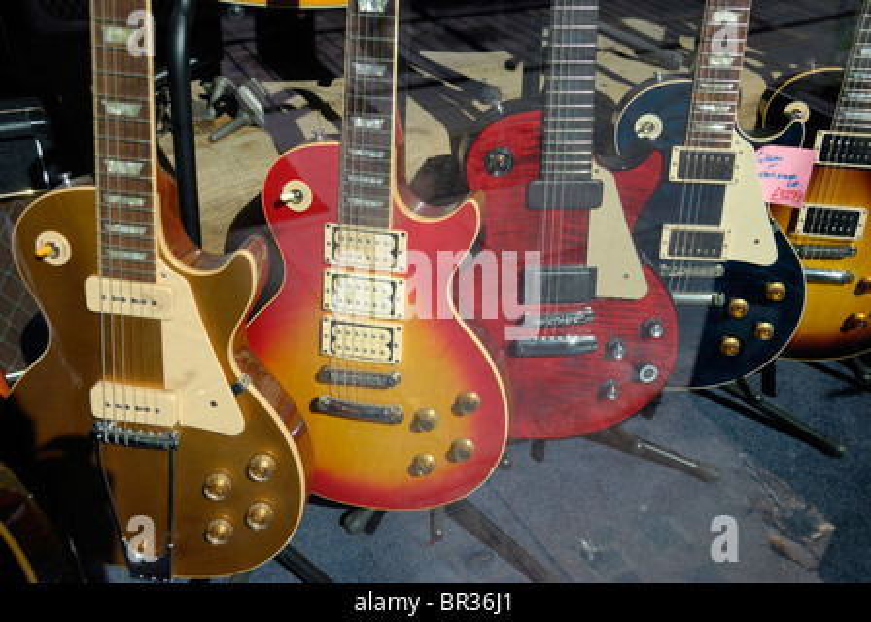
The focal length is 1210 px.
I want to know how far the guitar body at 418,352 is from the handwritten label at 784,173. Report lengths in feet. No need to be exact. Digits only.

2

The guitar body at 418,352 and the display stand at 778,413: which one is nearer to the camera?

guitar body

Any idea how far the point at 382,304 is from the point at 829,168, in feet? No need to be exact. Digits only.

2

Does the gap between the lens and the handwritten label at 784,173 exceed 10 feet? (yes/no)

No

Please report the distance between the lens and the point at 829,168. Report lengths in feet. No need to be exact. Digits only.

5

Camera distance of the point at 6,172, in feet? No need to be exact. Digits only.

5

